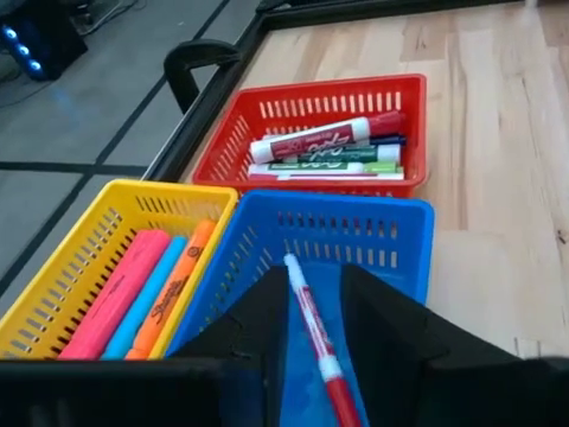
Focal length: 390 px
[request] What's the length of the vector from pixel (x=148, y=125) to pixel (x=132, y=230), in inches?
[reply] 77.6 inches
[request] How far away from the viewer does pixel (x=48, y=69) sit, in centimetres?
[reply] 285.3 centimetres
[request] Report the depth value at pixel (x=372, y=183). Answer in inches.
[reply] 8.7 inches
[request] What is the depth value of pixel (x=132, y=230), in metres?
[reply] 0.300 metres
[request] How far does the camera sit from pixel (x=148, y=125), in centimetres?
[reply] 210.3 centimetres
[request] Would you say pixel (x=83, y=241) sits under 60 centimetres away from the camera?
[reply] yes
